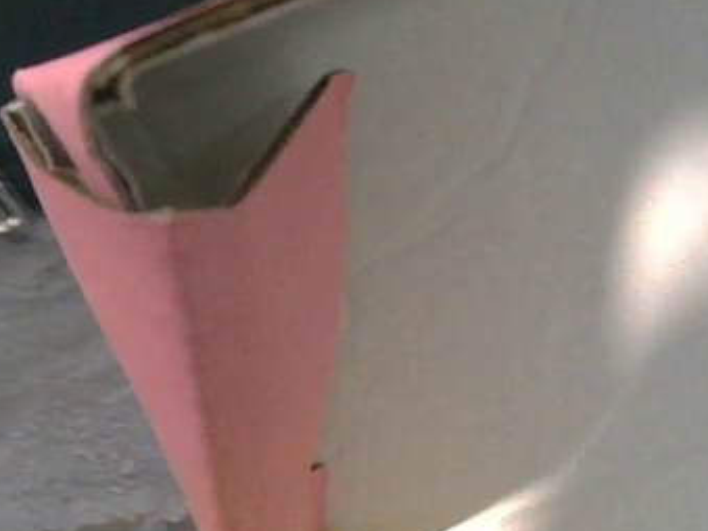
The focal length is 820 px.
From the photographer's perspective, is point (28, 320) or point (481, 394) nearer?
point (481, 394)

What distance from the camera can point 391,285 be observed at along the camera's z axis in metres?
0.097

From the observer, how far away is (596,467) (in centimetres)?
12.4

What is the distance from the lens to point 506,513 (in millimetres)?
124

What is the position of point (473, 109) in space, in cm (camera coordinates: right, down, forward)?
(1.2, -1.6, 8.8)

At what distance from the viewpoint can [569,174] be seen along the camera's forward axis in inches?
3.78

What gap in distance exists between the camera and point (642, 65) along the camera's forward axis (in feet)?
0.300

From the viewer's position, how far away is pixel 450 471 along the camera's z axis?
0.116 m

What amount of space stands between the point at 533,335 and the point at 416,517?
3.3 cm

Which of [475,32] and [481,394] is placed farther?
[481,394]

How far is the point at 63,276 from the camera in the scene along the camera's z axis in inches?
13.45

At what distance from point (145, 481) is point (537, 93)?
0.249 meters

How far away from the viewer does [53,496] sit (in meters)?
0.297

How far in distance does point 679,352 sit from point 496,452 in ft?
0.093

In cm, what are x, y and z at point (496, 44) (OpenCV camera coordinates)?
(1.4, -2.2, 8.5)

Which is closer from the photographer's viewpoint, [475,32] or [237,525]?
[237,525]

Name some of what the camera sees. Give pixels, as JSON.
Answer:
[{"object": "paper box", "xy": [602, 256]}]
